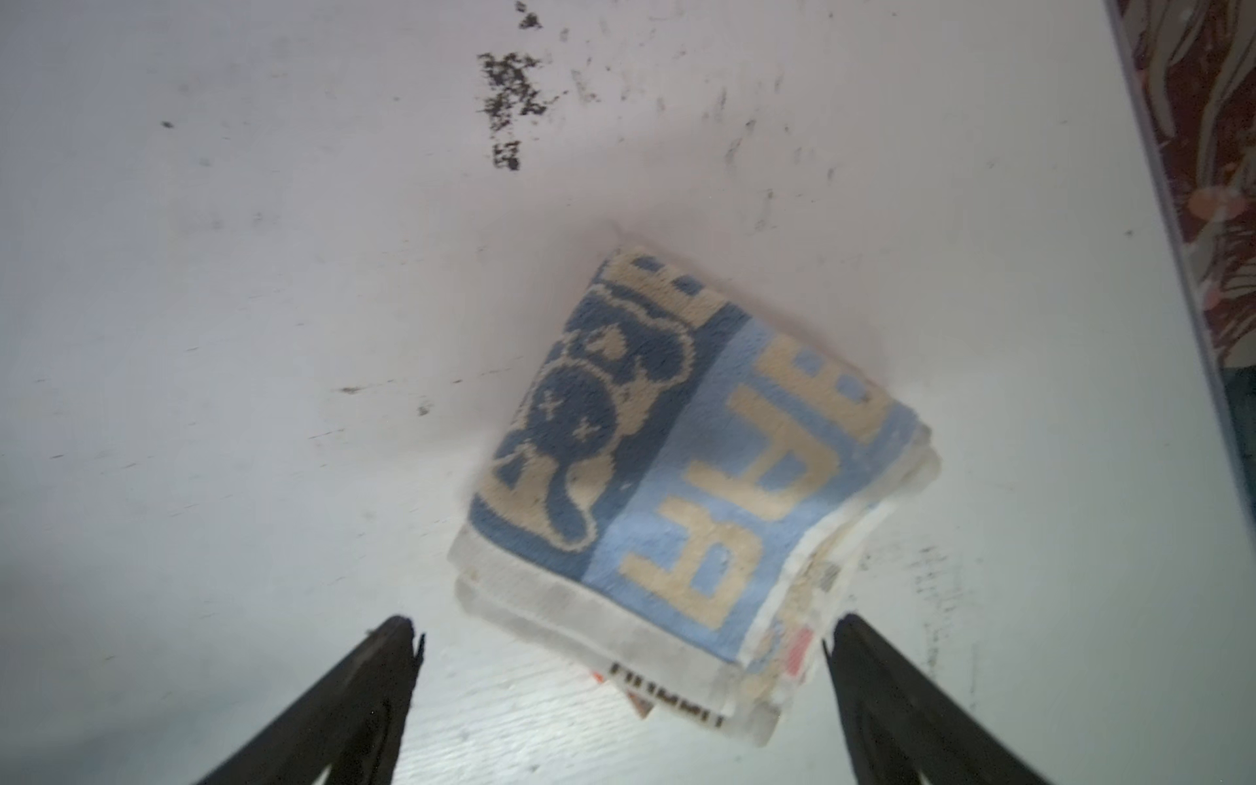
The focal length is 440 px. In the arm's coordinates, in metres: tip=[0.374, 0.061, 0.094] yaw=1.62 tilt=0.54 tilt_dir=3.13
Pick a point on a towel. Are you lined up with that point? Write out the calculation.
Towel: at (704, 462)
Spot straight below the gripper: (620, 558)
Gap right in the image: about 0.028 m
Gap up in the image: about 0.032 m
Image right, in the arm's axes = (cos(yaw), sin(yaw)) = (cos(1.62), sin(1.62)) = (-0.049, 0.999)
Image up, in the arm's axes = (-sin(yaw), cos(yaw)) = (-0.999, -0.049)
Move = gap right * image right + gap up * image up = 0.028 * (-0.049, 0.999) + 0.032 * (-0.999, -0.049) = (-0.033, 0.026) m
Goal = tip + move = (0.374, 0.061) + (-0.033, 0.026) = (0.341, 0.087) m
Distance to move = sqrt((-0.033)^2 + 0.026^2) = 0.042 m
Lined up (within 0.02 m)? 0.042 >= 0.02, so no
